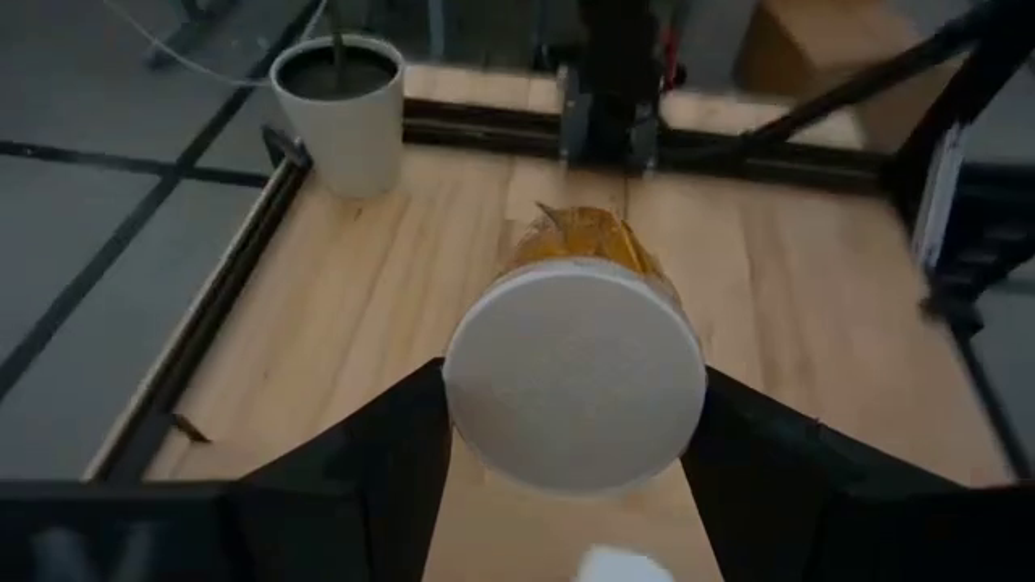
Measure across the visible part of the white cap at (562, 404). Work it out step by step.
True size ≈ 4.6 cm
Edges: (524, 482), (629, 272)
Size in pixels = √((629 − 524)² + (482 − 272)²) = 235 px
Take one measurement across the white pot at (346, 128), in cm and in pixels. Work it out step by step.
True size ≈ 11.7 cm
Edges: (287, 115), (401, 115)
Size in pixels = 401 − 287 = 114 px
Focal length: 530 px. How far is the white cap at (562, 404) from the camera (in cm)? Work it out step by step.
Distance from the camera = focal length × true size / size in pixels = 530 × 4.6 / 235 = 10.4 cm
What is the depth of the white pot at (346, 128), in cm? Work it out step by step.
Distance from the camera = focal length × true size / size in pixels = 530 × 11.7 / 114 = 54.4 cm
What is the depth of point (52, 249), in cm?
165.3
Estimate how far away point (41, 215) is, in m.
1.740
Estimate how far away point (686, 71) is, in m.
2.363
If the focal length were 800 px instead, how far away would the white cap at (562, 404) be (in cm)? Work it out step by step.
Distance from the camera = focal length × true size / size in pixels = 800 × 4.6 / 235 = 15.7 cm
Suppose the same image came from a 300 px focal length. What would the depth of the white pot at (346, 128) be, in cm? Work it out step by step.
Distance from the camera = focal length × true size / size in pixels = 300 × 11.7 / 114 = 30.8 cm
